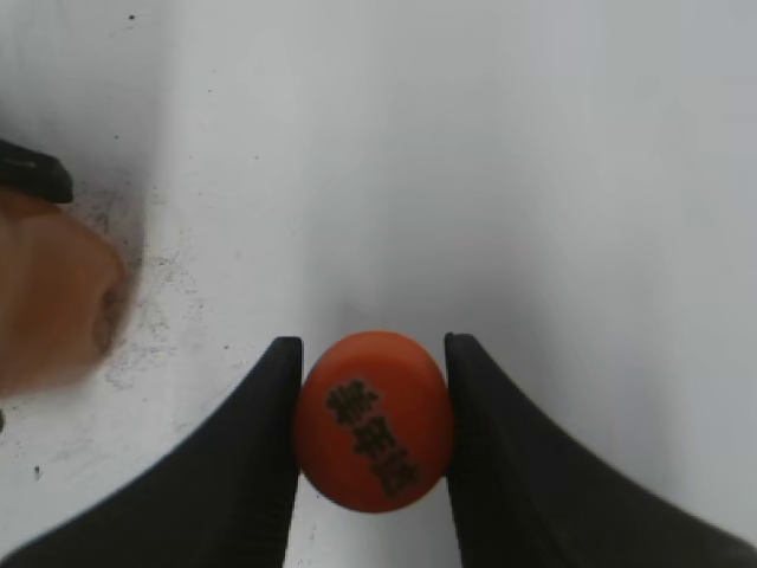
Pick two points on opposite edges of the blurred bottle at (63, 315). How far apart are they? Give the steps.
Physical size ≈ 4.9 cm
Edges: (63, 211), (63, 385)
Size in pixels = 385 - 211 = 174 px
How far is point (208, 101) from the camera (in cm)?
19.4
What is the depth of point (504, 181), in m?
0.184
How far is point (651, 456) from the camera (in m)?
0.166
